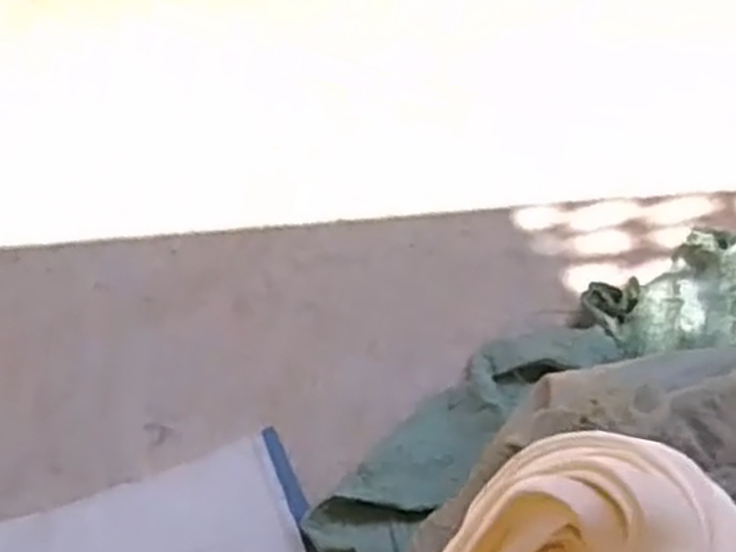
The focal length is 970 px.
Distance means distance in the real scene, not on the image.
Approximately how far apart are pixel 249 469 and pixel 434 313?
11.51 inches

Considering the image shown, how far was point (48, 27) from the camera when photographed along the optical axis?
1629 millimetres

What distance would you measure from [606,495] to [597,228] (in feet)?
3.634

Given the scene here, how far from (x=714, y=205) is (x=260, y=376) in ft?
2.219

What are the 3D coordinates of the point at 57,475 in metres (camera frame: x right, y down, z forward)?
(-0.320, 0.207, 0.990)

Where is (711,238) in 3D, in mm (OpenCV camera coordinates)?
(430, -45, 1225)

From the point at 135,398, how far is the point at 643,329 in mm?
573

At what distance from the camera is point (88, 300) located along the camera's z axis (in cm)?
112.5

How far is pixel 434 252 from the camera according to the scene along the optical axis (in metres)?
1.206

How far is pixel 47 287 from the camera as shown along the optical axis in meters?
1.142

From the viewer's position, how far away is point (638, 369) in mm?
974

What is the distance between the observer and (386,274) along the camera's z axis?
1.179 m

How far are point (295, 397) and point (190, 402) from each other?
0.371 ft

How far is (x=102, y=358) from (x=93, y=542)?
21.8cm

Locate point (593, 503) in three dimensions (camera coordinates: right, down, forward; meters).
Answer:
(0.048, 0.048, 0.204)

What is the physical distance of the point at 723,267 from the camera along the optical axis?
1.186 meters

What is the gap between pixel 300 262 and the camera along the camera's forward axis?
1193 mm

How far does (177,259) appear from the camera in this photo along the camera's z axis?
120.0cm
